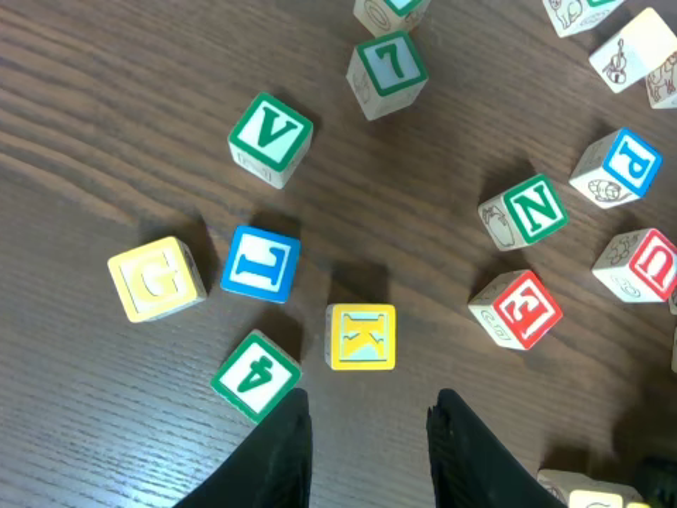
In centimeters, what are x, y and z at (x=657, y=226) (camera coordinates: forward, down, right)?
(27.4, -1.7, 20.1)

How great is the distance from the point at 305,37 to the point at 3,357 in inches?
8.71

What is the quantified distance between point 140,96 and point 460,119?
175 mm

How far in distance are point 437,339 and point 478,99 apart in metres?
0.143

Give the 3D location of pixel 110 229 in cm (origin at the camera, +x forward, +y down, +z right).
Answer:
(23.4, -1.2, -11.2)

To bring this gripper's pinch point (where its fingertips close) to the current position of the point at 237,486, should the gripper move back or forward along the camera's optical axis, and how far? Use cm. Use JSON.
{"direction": "back", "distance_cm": 3.5}

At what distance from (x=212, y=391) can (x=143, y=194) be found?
105mm

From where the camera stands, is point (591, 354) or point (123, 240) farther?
point (591, 354)

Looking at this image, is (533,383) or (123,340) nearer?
(123,340)

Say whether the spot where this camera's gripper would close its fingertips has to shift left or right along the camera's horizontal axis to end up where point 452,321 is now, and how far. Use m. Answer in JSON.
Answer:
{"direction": "right", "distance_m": 0.058}

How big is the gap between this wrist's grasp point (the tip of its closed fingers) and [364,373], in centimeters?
14.9

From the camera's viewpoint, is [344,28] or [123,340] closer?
[123,340]

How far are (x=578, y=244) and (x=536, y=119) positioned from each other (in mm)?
80

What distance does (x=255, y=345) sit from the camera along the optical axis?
20.7 cm

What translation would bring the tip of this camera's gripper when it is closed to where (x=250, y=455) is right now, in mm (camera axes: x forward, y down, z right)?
(-28, -4, -18)

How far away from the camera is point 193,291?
206 mm

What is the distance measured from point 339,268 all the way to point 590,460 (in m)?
0.180

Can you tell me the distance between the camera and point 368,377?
241 millimetres

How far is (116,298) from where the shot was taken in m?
0.230

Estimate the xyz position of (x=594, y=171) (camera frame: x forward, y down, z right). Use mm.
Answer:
(246, -46, 143)

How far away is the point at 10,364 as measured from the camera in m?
0.221

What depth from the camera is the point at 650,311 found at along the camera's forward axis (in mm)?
266

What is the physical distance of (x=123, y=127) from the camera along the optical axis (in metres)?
0.240

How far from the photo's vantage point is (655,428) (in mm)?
258

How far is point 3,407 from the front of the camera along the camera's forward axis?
0.718ft
